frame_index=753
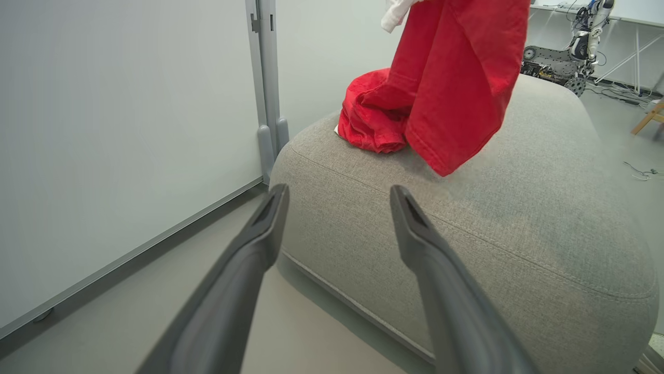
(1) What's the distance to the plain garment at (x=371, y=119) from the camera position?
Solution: 36.5 centimeters
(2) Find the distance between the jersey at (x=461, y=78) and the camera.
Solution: 26.9 centimeters
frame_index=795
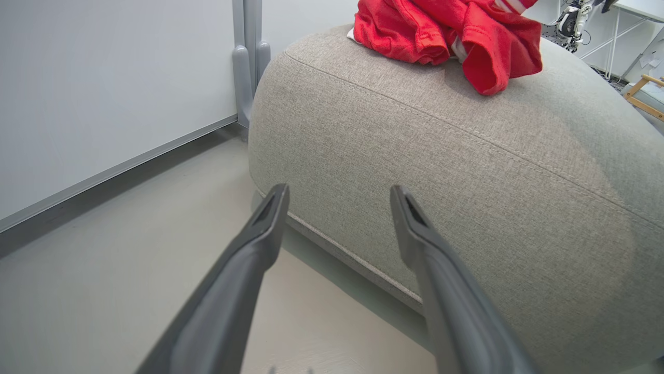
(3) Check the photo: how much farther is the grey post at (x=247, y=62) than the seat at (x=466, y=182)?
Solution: 33.3 centimeters
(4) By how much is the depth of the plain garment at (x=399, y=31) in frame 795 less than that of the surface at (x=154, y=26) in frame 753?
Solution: 14.5 centimeters
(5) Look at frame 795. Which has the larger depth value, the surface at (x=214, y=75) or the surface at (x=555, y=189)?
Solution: the surface at (x=214, y=75)
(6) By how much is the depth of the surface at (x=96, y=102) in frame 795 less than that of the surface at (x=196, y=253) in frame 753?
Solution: 24.8 centimeters
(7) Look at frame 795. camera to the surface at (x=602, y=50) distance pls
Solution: 229.2 centimeters
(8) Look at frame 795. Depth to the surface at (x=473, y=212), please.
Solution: 23.5 centimeters
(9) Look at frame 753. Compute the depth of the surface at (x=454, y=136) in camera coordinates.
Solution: 30.1 centimeters
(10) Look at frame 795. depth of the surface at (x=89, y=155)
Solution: 39.3 centimeters
